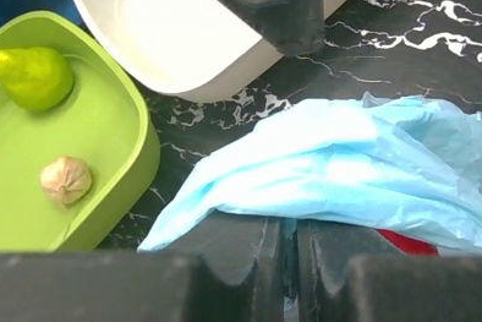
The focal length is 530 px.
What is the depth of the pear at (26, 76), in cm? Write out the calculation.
True span ≈ 6.9 cm
Opposite edges: (24, 108), (29, 48)
Apparent span = √((29 - 24)² + (108 - 48)²) = 60 px
Depth = focal length × true span / apparent span = 530 × 6.9 / 60 = 61.0 cm
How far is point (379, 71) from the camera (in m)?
0.54
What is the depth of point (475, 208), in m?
0.11
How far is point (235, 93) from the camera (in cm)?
55.8
